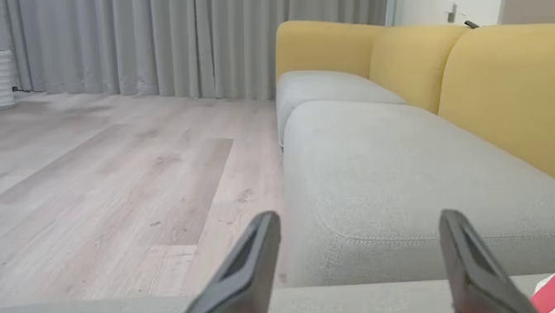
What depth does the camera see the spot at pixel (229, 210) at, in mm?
1411 millimeters
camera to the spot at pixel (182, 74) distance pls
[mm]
3535 millimeters
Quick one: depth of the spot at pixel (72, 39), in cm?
346.0 centimeters
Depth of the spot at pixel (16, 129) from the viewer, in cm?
239.0 centimeters
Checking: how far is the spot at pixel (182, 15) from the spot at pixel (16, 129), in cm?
154.2 centimeters
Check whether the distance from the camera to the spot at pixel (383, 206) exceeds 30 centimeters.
yep
